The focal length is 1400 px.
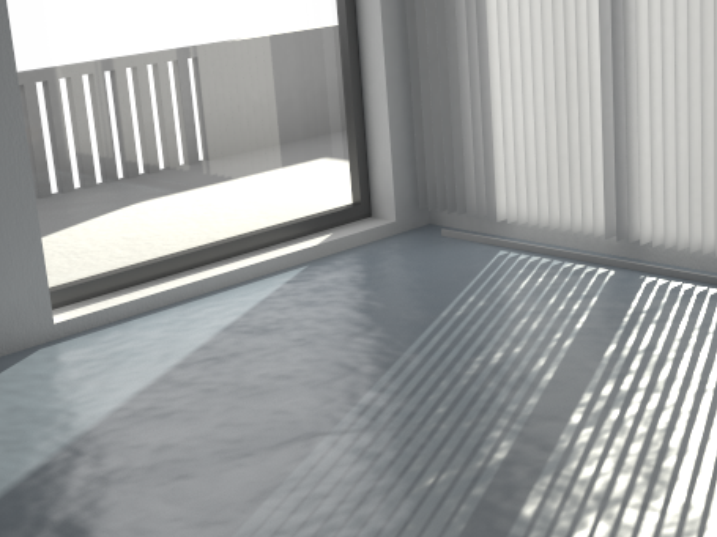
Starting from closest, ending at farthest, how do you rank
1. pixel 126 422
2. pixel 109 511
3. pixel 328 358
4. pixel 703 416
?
pixel 109 511 → pixel 703 416 → pixel 126 422 → pixel 328 358

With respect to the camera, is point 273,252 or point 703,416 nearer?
point 703,416

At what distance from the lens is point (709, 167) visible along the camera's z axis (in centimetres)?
896

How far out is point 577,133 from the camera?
9.72 meters

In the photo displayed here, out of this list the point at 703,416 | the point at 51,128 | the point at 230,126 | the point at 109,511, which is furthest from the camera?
the point at 230,126

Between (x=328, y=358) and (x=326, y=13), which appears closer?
(x=328, y=358)

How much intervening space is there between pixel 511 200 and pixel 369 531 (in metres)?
4.72

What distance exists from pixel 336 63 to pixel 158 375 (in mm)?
3454

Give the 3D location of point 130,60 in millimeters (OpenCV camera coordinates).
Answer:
(-1483, -1361, 9396)

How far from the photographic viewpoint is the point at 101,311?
9.13 meters

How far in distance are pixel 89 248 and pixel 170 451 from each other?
273cm

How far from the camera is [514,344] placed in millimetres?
8140

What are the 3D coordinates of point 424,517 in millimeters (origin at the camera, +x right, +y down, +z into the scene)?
(287, 1078, 6039)

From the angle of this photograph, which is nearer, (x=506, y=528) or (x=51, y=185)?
(x=506, y=528)

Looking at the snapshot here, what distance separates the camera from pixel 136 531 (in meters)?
6.17

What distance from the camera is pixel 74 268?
934 cm

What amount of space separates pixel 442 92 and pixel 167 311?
106 inches

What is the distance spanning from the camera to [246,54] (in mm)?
10045

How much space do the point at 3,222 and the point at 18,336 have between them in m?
0.70

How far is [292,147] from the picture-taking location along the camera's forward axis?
10459 mm

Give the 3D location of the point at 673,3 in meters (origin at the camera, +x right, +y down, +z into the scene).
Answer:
(2.04, -1.72, 8.93)

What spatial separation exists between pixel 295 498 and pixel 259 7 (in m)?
4.73

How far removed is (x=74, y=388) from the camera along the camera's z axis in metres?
8.03
